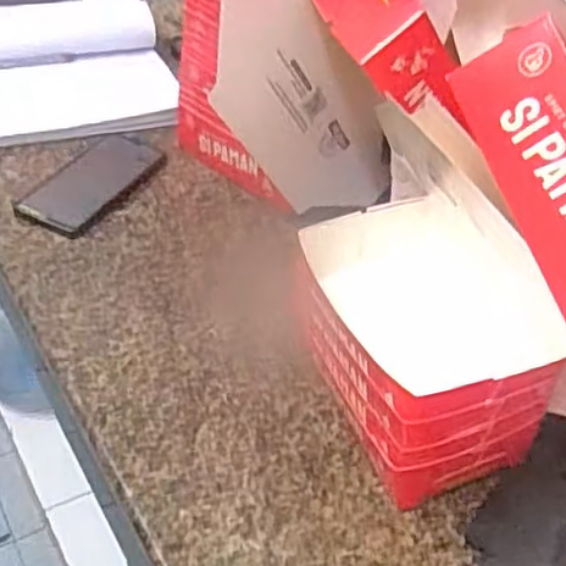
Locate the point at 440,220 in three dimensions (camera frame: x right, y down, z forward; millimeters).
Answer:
(127, -50, 637)

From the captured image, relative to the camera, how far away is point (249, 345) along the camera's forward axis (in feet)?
2.218

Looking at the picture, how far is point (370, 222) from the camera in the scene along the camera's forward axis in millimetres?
623

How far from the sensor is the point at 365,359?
20.63 inches

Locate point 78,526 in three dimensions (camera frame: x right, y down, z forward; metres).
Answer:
(-0.384, 0.457, 1.441)

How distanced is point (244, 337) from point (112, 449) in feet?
0.521

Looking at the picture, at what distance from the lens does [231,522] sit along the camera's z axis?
543 millimetres

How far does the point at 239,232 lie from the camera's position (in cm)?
81.0

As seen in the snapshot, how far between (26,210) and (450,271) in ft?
1.381

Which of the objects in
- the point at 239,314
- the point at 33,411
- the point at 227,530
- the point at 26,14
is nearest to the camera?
the point at 227,530

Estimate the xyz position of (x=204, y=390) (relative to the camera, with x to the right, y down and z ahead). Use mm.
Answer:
(-65, 89, 636)

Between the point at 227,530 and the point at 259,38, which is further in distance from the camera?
the point at 259,38

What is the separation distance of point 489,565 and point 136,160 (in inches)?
21.77

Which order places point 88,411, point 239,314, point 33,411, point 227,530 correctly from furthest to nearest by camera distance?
point 33,411, point 239,314, point 88,411, point 227,530

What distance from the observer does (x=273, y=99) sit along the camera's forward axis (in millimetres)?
707

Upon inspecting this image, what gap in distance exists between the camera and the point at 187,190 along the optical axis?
0.850 metres

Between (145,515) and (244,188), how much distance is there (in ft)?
1.350

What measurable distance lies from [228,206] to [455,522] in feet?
1.367

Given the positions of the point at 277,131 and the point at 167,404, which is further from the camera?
the point at 277,131

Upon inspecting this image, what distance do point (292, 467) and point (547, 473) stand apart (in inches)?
7.36

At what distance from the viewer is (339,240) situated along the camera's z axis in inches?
24.57

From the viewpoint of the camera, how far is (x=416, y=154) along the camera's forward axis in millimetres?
635

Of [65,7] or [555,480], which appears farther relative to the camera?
[65,7]
